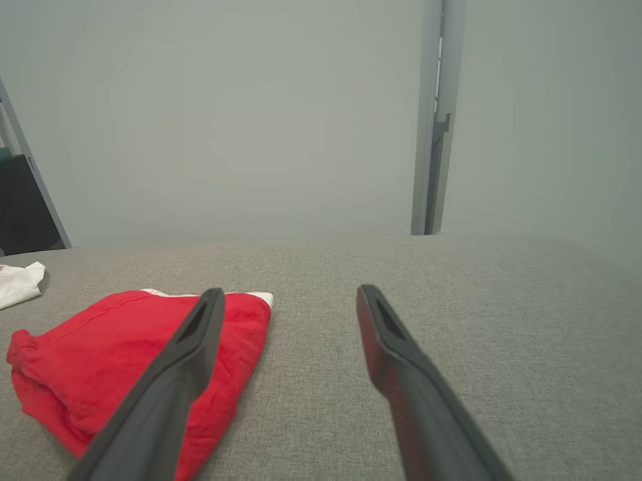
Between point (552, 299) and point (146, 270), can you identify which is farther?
point (146, 270)

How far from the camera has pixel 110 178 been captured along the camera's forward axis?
788 mm

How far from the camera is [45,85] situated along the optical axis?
0.705 metres

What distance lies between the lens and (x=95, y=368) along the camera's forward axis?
17.9 centimetres

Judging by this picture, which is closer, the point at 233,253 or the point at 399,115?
the point at 233,253

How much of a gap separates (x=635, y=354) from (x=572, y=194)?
0.591 metres

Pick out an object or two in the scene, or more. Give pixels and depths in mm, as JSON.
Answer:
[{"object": "folded garment", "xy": [125, 361], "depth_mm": 189}]

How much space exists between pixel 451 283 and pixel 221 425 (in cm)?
26.6

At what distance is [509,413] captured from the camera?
21.7 cm

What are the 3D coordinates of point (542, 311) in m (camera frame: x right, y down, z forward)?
(0.198, 0.065, 0.312)

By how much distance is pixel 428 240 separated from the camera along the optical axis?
47.2 cm

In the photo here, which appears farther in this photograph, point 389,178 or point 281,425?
point 389,178

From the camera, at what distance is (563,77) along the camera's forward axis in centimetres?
65.9

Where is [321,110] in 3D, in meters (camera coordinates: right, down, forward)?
(-0.002, -0.266, 0.705)

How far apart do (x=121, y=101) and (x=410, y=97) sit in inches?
24.29

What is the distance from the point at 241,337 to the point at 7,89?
0.929 m

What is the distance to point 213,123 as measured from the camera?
28.56 inches

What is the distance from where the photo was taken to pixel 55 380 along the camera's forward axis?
168 mm
